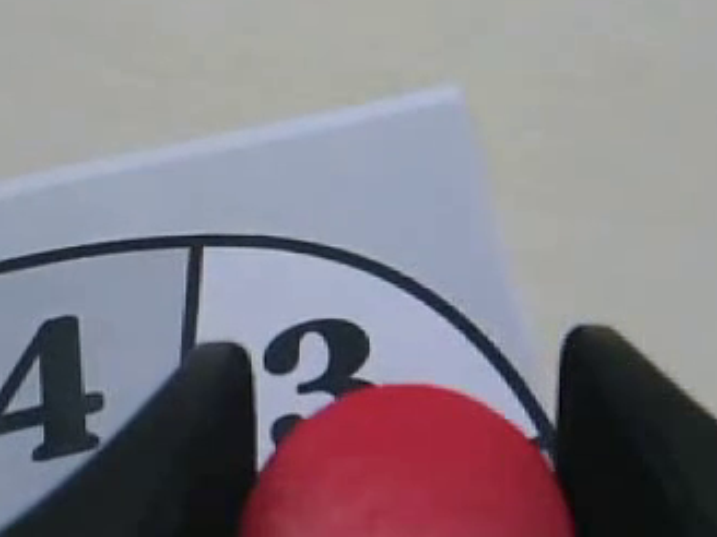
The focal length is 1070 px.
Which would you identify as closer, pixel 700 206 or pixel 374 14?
pixel 700 206

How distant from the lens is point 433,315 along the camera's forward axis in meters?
0.18

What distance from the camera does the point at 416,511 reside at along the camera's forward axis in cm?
10.8

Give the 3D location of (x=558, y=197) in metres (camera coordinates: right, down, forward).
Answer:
(0.035, -0.012, 0.186)

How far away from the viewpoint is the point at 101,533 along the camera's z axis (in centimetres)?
8.0

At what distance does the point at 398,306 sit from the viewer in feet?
0.59

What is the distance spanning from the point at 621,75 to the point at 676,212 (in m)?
0.03

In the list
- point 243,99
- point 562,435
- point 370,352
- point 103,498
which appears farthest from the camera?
point 243,99

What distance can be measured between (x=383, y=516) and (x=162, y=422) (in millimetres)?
24

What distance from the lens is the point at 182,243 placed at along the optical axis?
188 mm

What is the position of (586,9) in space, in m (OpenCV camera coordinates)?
(0.044, -0.050, 0.203)

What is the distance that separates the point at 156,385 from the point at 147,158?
44 mm

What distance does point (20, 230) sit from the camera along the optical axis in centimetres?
19.1

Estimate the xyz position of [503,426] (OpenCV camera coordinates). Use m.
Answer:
(0.015, 0.016, 0.112)

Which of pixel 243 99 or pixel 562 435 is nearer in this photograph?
pixel 562 435

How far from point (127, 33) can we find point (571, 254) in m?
0.10

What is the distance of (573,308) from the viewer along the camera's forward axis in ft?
0.58

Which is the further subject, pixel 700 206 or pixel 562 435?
pixel 700 206

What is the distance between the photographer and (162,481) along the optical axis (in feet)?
0.29

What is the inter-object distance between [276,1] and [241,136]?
0.03 meters

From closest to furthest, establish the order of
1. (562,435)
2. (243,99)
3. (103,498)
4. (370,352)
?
(103,498), (562,435), (370,352), (243,99)

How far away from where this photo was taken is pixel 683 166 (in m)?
0.19
